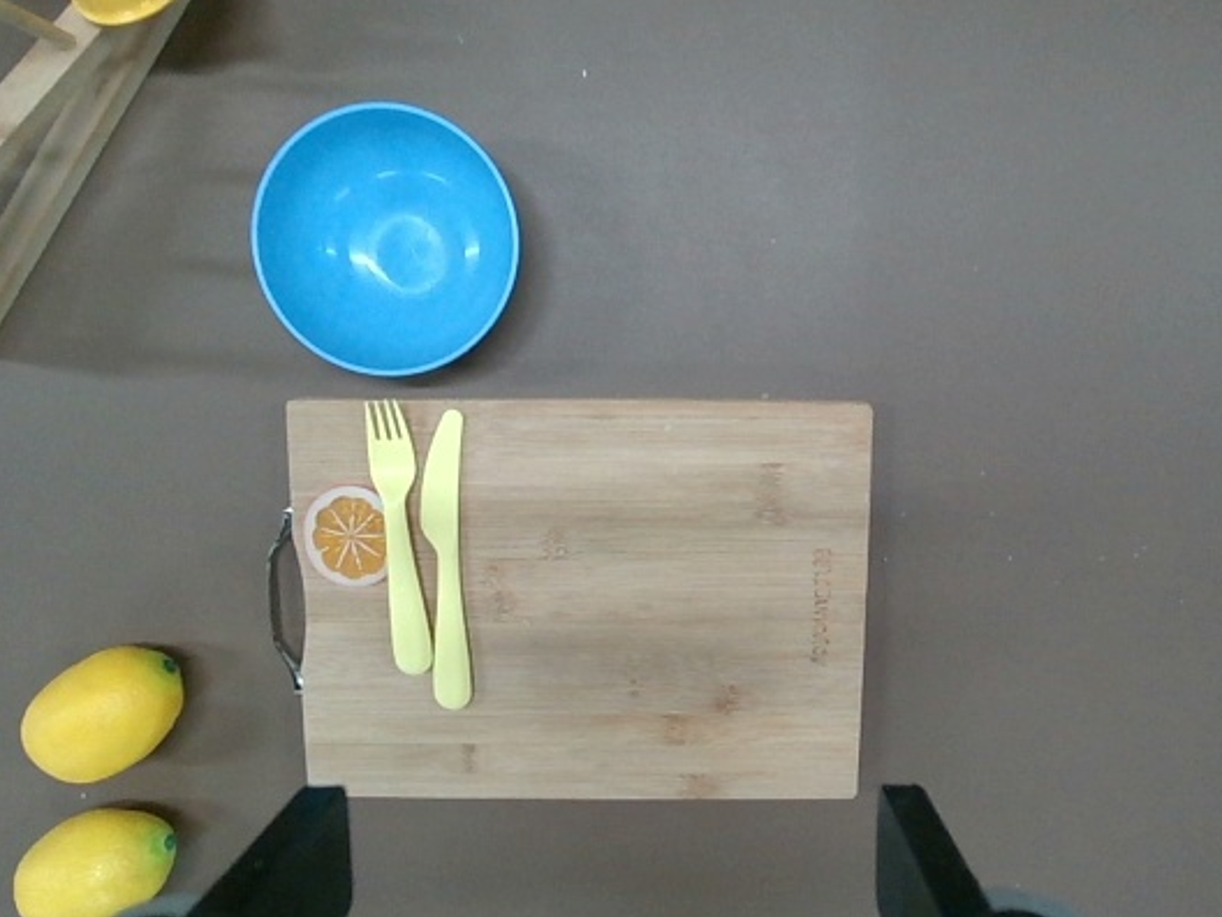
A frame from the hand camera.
Would the orange located at <343, 519> turn out too wide for fingers spreading to 8.6 cm? Answer: no
one word, left or right: which side of the orange located at <343, 519> is the wooden cutting board located at <667, 549> on in the picture? Answer: right
